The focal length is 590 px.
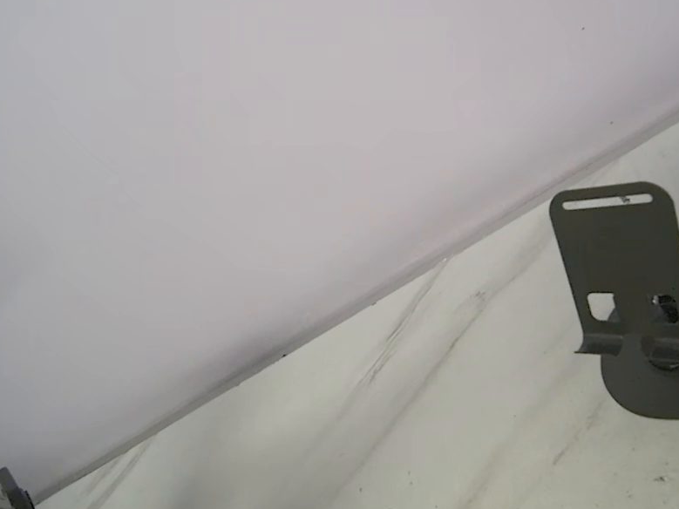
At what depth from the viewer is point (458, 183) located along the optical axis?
0.474m

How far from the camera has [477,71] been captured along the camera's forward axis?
40.9cm

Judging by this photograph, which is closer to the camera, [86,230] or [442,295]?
[442,295]

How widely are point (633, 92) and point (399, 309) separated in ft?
0.776

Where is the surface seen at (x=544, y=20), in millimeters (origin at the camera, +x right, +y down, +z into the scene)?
(138, -145, 385)

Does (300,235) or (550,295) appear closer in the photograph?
(550,295)

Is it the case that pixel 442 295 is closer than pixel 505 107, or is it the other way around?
pixel 505 107

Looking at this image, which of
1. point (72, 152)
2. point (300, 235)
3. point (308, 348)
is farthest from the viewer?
point (308, 348)

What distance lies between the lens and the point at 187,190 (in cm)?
48.4

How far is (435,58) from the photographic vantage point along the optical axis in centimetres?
40.4

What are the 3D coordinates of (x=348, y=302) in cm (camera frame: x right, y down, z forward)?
(1.1, 4.3, 56.6)

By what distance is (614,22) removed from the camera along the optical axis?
1.262 ft

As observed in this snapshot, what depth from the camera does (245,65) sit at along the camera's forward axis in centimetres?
41.1

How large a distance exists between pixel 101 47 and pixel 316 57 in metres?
0.141

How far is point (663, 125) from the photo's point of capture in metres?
0.411

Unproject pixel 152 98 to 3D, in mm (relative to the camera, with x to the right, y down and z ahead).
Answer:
(-128, -102, 429)

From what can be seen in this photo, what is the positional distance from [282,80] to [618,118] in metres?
0.250

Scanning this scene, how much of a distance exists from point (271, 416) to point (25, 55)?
0.320 metres

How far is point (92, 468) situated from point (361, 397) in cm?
45.6

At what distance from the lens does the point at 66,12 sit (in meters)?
0.391

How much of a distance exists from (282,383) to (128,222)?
7.35 inches

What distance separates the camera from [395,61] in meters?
0.405

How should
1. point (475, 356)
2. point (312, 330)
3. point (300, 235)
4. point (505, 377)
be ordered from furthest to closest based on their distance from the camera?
point (312, 330) > point (300, 235) > point (475, 356) > point (505, 377)
